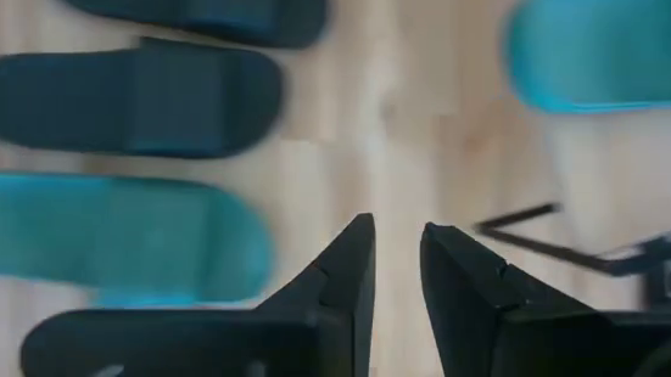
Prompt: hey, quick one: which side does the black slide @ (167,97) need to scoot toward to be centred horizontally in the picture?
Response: Right

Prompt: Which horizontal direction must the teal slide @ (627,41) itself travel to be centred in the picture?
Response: Left

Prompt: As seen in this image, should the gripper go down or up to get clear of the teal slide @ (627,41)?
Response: Down

